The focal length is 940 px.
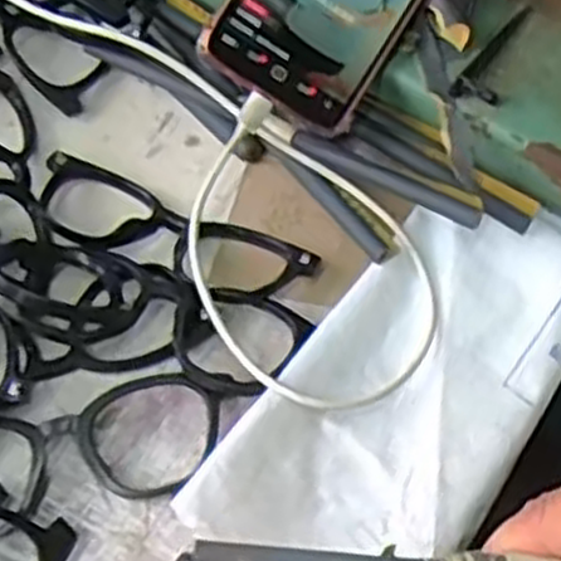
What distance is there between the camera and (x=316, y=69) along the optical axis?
0.436m

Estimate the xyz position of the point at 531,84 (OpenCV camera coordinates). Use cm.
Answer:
(11.9, -9.3, 43.4)

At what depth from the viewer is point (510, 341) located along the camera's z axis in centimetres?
41.2

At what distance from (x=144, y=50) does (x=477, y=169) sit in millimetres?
173

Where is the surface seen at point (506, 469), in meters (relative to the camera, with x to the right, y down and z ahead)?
(0.094, 0.079, 0.398)

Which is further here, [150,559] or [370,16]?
[370,16]

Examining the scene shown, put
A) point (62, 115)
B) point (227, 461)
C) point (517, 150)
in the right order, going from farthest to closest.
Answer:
point (62, 115), point (517, 150), point (227, 461)

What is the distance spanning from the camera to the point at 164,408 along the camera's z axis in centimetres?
42.0

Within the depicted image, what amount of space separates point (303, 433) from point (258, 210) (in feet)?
0.387

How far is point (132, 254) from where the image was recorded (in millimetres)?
444

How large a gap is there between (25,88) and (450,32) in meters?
0.221

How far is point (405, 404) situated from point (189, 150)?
0.174 m

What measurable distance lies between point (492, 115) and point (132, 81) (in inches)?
7.54

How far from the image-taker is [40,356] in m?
0.431

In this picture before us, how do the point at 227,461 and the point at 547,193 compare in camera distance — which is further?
the point at 547,193

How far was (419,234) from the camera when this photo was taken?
1.430 ft

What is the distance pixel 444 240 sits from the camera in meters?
0.433

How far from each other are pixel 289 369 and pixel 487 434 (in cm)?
8.8

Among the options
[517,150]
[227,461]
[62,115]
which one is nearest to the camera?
[227,461]

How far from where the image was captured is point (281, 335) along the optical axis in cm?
43.3

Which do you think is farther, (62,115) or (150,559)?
(62,115)

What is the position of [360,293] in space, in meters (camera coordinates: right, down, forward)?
(0.036, 0.006, 0.424)

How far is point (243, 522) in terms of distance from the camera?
1.239ft
